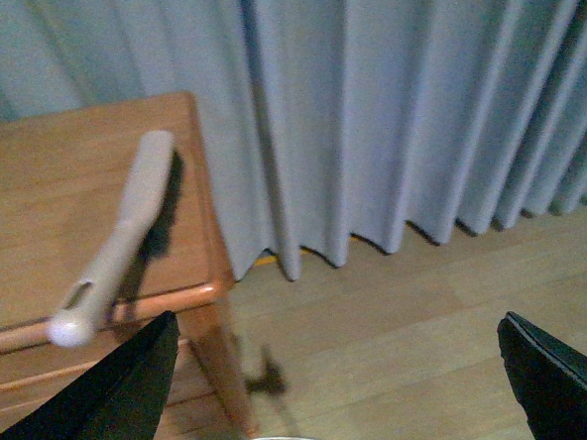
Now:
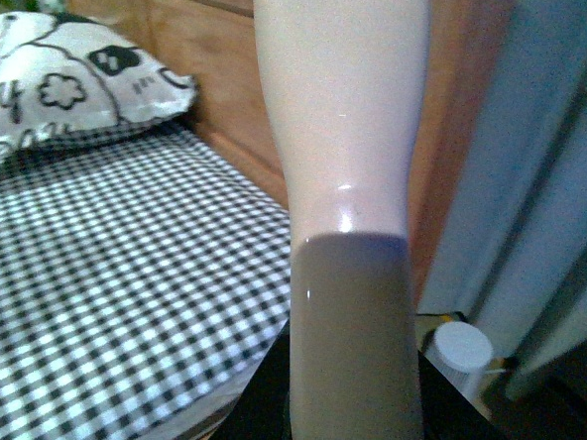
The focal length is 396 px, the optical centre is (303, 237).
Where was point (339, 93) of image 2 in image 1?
moved
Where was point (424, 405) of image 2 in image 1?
on the gripper
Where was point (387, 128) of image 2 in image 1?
moved
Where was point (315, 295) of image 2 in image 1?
moved
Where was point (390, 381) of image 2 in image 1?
on the gripper
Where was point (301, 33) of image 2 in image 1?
moved
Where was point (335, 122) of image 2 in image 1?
moved
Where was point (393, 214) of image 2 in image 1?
moved
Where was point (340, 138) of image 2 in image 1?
moved
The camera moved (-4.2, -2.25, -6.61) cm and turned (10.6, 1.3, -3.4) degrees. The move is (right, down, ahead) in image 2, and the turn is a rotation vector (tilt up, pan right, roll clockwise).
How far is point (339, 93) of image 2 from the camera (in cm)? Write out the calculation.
Same point in image 1: it moved, so can't triangulate
Depth ≈ 8.4 cm
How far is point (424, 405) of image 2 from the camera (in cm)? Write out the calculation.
Same point in image 1: it moves with the camera, so can't triangulate
Depth ≈ 6.9 cm
